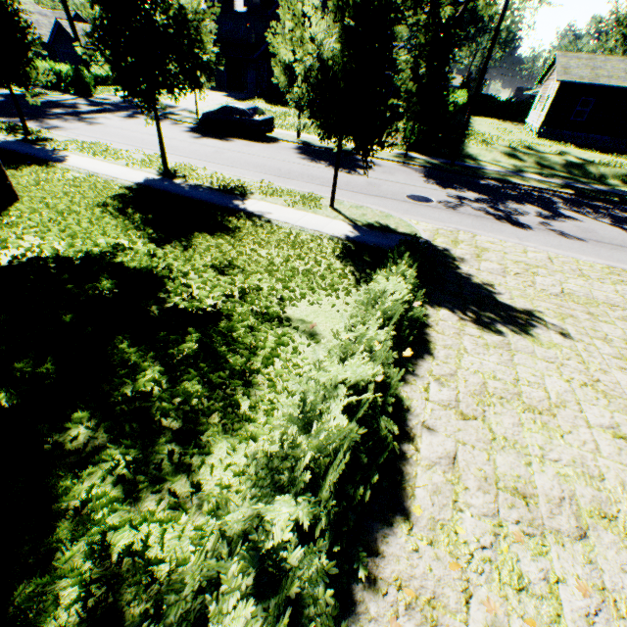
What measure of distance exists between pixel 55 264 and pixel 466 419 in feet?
21.6

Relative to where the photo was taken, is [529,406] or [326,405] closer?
[326,405]

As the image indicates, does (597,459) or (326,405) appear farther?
(597,459)

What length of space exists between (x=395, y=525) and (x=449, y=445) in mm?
1138

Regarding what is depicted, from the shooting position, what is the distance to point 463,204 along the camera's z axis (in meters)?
12.5

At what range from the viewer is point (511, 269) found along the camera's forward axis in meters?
8.11

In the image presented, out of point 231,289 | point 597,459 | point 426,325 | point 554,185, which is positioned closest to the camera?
point 597,459

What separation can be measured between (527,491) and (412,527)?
131 cm

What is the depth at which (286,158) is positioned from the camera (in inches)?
635

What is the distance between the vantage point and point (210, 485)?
8.16ft

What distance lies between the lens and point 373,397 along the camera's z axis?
3.37 m

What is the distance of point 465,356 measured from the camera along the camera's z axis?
189 inches

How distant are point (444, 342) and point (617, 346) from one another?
349 centimetres

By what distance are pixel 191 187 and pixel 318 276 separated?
7.14m

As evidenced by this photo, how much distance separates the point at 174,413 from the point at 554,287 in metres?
8.64

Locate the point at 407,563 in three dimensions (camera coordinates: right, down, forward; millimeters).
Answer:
(713, 1909, 2391)

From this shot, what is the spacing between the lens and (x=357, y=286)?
646cm

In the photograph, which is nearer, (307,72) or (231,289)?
(231,289)

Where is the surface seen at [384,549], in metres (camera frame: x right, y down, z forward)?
(0.56, 1.84, 2.45)

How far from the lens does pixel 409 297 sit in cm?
553

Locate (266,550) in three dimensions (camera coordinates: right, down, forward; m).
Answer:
(-0.26, 1.33, 1.76)

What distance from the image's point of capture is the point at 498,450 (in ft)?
11.1

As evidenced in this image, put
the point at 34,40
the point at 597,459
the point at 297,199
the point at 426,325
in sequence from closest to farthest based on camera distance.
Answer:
the point at 597,459 < the point at 426,325 < the point at 297,199 < the point at 34,40
